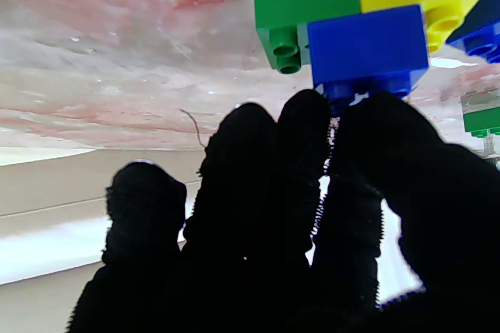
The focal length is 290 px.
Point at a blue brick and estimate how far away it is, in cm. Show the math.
Position in the image: (368, 52)
Edges: (312, 70), (426, 51)
Size in the image = √((426 - 312)² + (70 - 51)²) = 116 px
Real size ≈ 3.4 cm
Depth = focal length · real size / size in the image = 290 · 3.4 / 116 = 8.5 cm
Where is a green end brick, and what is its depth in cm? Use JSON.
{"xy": [486, 122], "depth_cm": 29.3}
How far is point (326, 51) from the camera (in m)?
0.093
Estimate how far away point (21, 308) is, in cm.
31.7
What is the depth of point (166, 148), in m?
0.405
